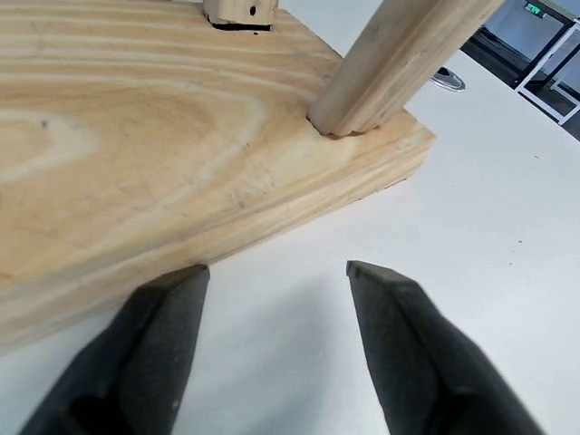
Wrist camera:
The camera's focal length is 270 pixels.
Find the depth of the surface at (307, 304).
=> The depth of the surface at (307, 304) is 112 mm.
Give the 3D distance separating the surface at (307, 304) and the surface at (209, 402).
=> As the crow flies, the surface at (307, 304) to the surface at (209, 402) is 48 mm.
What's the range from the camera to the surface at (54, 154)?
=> In camera coordinates, the surface at (54, 154) has a depth of 86 mm.
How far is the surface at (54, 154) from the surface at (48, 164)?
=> A string stretched from the surface at (54, 154) to the surface at (48, 164) would measure 4 mm.
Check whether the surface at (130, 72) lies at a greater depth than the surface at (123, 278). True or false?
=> true
